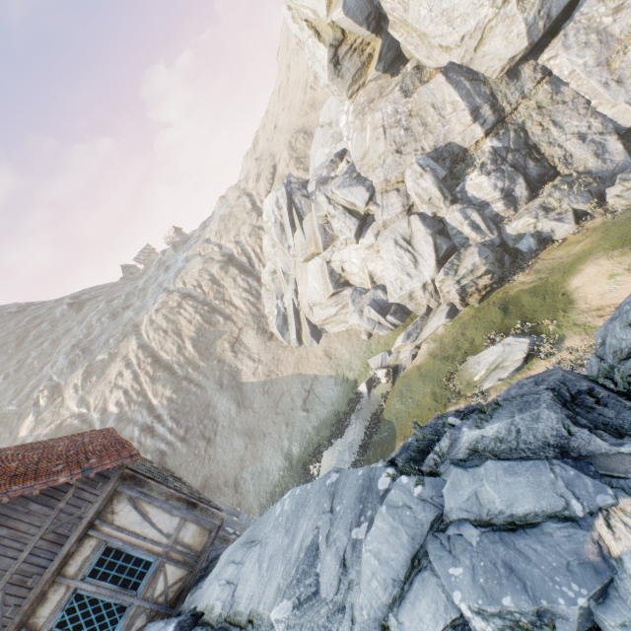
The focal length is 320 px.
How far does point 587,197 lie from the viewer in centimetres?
1669

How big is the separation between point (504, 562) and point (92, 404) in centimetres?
5026

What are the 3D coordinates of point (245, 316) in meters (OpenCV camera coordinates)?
(-8.45, 0.18, 37.81)

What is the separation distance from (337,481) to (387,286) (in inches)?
740

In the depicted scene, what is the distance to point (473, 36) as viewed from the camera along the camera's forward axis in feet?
60.3

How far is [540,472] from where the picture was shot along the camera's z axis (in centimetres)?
393

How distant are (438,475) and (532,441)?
4.61ft

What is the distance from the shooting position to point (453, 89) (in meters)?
20.0

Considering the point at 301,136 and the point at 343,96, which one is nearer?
the point at 343,96

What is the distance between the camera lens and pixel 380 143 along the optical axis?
24.0 metres

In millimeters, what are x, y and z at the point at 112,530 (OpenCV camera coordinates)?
(-4591, 4881, 7148)

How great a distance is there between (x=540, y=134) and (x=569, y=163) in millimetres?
2370

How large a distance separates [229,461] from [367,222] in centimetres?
2345

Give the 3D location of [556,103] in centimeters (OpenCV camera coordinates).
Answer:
(1372, -1209, 1795)

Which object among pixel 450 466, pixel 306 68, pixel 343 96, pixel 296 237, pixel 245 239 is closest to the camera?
pixel 450 466

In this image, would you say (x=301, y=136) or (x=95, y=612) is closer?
(x=95, y=612)

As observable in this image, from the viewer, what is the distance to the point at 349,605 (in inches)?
183

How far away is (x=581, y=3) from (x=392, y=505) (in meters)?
25.3

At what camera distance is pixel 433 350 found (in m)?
19.2

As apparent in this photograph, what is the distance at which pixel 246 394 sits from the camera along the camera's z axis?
102 ft

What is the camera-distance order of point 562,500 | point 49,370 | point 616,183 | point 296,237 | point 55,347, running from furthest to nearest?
point 55,347, point 49,370, point 296,237, point 616,183, point 562,500

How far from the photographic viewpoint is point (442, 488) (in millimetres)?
4652

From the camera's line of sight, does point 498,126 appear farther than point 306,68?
No
